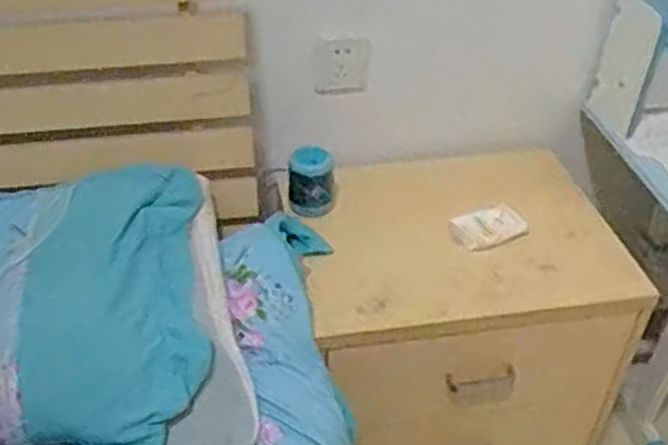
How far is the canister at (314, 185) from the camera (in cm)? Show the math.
Edges: (310, 145), (312, 217)
Actual size ≈ 11.0 cm
Apparent size = √((312 − 310)² + (217 − 145)²) = 72 px
Focal length ≈ 760 px
Depth = focal length × actual size / apparent size = 760 × 11.0 / 72 = 116.1 cm
